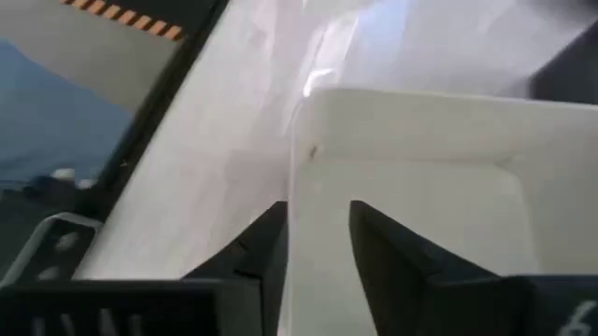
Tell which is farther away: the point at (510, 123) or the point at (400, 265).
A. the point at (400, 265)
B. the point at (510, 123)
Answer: B
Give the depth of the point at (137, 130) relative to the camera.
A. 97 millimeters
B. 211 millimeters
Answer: B
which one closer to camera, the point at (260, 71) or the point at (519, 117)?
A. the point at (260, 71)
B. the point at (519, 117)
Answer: B
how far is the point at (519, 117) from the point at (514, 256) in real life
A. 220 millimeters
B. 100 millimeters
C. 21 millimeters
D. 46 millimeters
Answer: B
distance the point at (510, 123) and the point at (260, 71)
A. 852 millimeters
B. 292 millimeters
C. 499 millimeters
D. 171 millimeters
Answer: D
